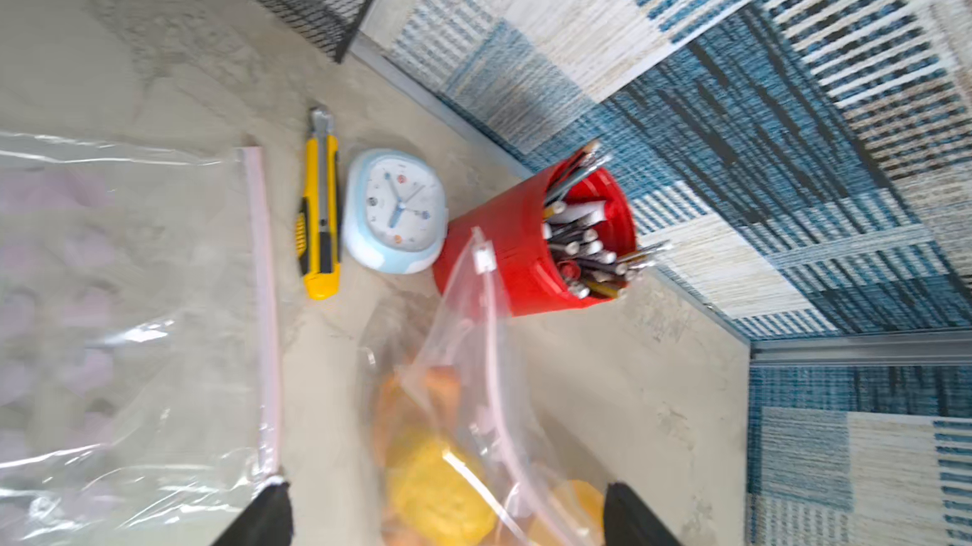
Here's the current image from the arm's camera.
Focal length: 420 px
lateral gap from the jaws to the clock: Left by 1.8 in
the clock ahead of fingertips along the gripper's axis: 11.1 in
